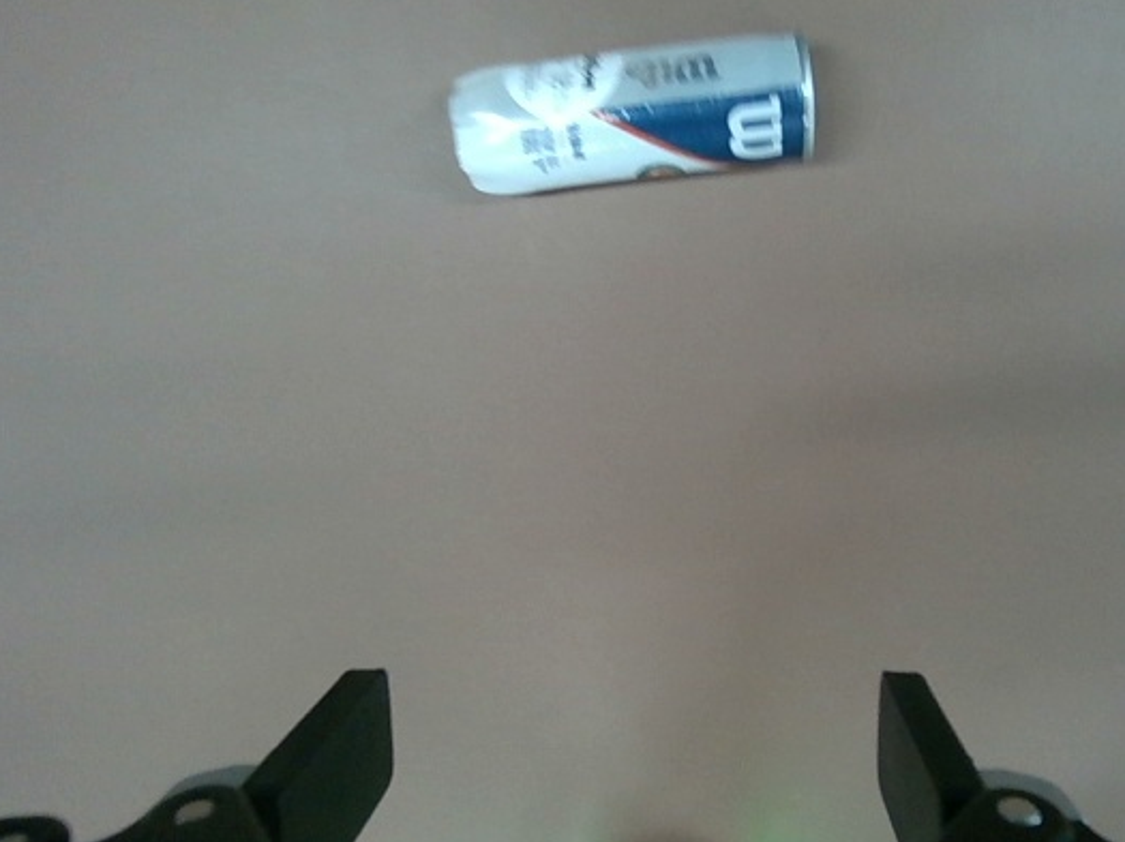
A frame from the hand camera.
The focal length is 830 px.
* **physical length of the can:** 21 cm
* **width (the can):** 7 cm
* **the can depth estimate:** 47 cm
